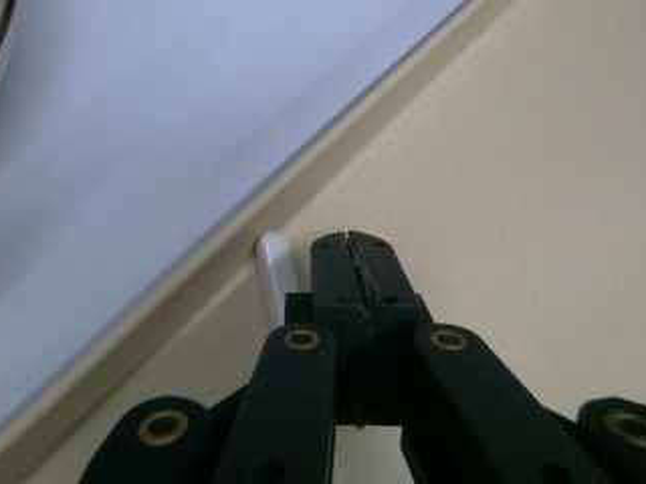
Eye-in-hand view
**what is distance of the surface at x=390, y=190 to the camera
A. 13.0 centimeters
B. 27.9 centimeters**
A

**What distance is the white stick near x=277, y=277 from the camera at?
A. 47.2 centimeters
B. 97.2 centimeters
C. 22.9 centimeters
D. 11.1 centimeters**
D

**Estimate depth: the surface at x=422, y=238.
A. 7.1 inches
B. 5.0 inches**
B

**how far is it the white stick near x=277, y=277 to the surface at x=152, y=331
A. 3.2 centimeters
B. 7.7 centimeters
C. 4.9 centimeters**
A

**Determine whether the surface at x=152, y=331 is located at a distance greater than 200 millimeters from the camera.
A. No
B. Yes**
A

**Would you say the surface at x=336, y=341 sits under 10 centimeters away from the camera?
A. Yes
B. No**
A

